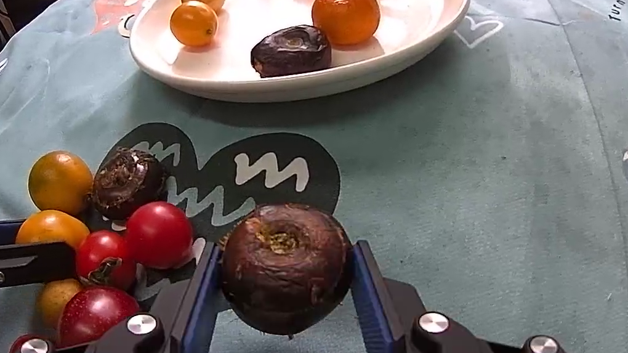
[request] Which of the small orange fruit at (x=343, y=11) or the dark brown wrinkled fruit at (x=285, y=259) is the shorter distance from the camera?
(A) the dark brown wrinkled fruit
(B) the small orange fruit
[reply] (A) the dark brown wrinkled fruit
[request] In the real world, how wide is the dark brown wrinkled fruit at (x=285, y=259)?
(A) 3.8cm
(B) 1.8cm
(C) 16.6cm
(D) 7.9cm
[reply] (A) 3.8cm
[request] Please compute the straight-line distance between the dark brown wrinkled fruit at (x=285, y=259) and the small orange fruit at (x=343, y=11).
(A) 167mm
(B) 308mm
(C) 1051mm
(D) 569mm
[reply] (A) 167mm
